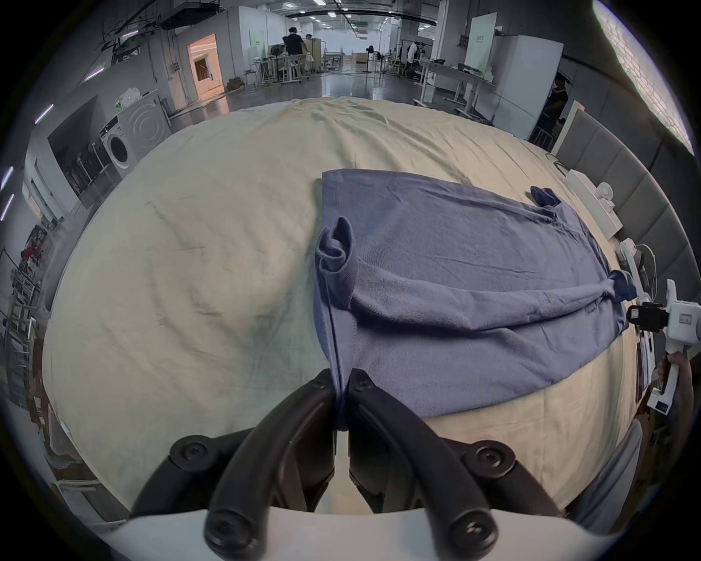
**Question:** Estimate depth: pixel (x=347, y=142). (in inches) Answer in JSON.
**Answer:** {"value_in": 13.6}

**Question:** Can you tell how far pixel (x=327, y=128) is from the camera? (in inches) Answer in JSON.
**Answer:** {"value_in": 15.2}

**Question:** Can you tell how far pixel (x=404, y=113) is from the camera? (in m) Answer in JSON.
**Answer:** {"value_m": 0.490}

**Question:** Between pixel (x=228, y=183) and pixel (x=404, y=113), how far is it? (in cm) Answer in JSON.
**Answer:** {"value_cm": 55.5}

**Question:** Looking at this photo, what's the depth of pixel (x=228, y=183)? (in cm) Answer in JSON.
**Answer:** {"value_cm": 27.9}

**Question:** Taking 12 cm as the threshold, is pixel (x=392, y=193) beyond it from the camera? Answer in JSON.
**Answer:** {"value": true}

